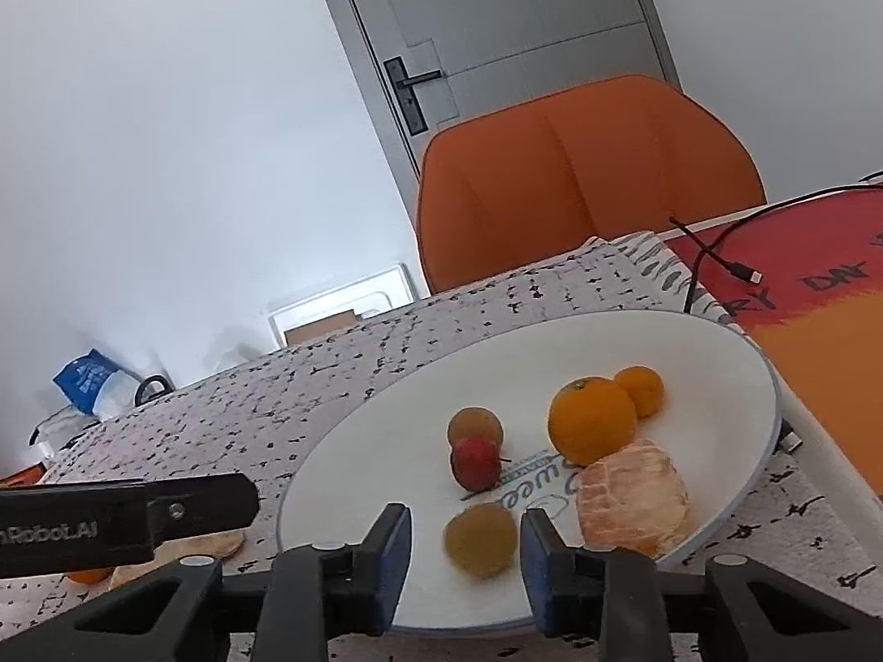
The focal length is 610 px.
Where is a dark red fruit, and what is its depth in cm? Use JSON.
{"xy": [474, 460], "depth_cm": 25.9}
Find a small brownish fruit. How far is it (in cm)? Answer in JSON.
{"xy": [483, 533], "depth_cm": 22.0}
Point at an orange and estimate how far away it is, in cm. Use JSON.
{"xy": [591, 415], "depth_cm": 24.0}
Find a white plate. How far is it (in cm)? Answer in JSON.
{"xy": [718, 422], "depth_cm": 21.8}
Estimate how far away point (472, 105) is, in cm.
160.3
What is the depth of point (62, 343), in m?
1.913
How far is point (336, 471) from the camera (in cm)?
27.5
